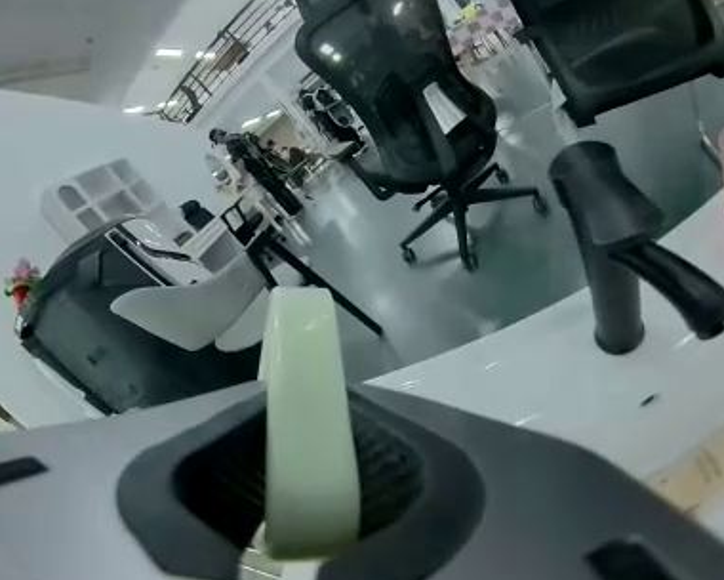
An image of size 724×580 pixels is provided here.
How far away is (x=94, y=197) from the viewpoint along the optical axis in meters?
1.736

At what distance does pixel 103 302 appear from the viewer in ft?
2.531

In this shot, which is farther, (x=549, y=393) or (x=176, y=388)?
(x=176, y=388)

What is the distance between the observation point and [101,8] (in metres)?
2.260

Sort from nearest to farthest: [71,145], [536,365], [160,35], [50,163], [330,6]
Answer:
[536,365], [330,6], [50,163], [71,145], [160,35]

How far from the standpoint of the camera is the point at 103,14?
2.398m

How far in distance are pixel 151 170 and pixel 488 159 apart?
3329 millimetres

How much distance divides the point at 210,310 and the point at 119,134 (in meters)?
3.299

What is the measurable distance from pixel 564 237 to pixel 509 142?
98.3 centimetres

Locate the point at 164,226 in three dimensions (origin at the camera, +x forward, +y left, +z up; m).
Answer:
(2.374, 1.936, 0.582)

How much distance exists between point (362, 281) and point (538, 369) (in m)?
1.355

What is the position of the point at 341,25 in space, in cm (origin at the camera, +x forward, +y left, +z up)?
(61.4, 2.8, 74.4)

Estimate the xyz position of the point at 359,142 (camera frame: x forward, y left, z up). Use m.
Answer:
(4.166, -0.010, 2.310)

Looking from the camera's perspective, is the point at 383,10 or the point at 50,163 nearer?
the point at 383,10

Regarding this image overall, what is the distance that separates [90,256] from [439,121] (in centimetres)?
131.2

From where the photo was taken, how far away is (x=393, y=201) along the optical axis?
2100 millimetres

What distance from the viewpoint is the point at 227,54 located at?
4.222m

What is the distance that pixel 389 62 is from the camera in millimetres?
731

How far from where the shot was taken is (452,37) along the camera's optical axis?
1.326 meters

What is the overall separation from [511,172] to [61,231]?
10.497 feet

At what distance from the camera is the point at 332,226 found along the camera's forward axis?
258.7 cm

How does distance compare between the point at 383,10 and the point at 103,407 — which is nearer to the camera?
the point at 383,10

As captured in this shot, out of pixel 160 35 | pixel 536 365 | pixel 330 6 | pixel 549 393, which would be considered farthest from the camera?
pixel 160 35
